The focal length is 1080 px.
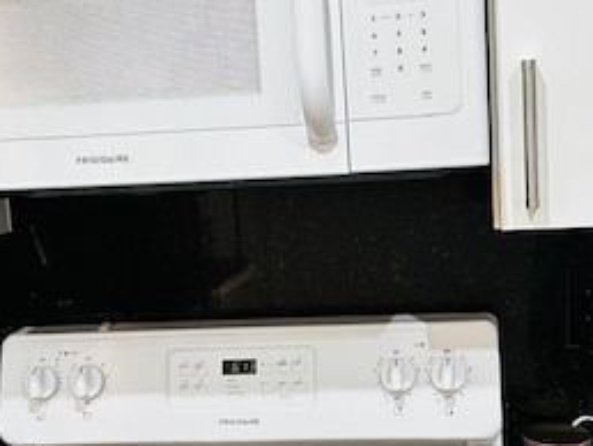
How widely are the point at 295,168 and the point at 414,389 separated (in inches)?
15.9

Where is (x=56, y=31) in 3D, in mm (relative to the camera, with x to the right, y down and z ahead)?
(-280, -223, 1269)

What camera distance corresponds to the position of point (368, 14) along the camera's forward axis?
1.19m

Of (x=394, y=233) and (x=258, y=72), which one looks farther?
(x=394, y=233)

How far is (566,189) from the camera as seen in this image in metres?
1.23

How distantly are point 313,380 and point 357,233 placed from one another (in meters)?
0.24

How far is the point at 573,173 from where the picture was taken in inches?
48.2

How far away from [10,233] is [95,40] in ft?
1.73

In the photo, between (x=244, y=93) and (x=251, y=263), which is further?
(x=251, y=263)

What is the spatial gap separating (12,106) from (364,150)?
0.42 meters

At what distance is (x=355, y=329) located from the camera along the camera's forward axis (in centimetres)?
149

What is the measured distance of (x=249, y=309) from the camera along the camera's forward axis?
164 centimetres

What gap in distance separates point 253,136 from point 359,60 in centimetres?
15

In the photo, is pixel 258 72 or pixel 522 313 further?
pixel 522 313

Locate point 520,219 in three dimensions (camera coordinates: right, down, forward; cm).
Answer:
(26, 0, 124)

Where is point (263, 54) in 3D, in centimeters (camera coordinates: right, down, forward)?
(-4, -19, 122)

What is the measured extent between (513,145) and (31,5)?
1.92 ft

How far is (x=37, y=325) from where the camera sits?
1676 millimetres

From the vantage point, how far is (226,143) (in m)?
1.23

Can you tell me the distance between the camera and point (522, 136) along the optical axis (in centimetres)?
123

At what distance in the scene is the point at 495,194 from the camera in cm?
125
